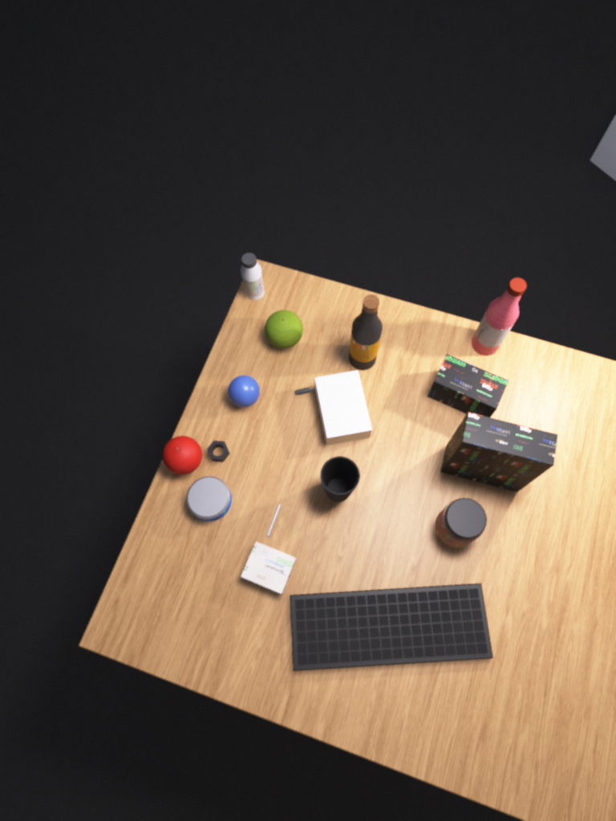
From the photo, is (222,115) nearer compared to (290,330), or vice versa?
(290,330)

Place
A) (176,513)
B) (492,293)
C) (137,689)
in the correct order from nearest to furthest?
(176,513) → (137,689) → (492,293)

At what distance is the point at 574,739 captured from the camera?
3.361ft

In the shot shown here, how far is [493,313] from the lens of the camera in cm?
116.0

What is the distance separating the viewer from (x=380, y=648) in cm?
106.9

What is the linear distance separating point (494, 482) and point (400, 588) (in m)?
0.28

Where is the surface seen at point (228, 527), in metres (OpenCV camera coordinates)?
(-0.155, 0.230, 1.166)

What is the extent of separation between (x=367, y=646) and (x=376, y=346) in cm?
56.9

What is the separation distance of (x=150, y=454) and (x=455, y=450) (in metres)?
1.29

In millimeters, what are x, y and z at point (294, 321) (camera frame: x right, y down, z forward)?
(-28, -186, 1250)

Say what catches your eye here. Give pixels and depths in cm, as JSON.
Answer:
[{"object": "keyboard", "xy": [389, 627], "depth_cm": 108.2}]

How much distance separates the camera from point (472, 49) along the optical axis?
9.053 feet

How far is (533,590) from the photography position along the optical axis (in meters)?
1.11

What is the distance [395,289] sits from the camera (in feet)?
7.54

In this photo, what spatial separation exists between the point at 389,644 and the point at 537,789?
0.33m

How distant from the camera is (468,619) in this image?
1.08 metres

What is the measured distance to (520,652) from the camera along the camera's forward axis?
3.530 feet

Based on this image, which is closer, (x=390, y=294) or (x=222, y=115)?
(x=390, y=294)
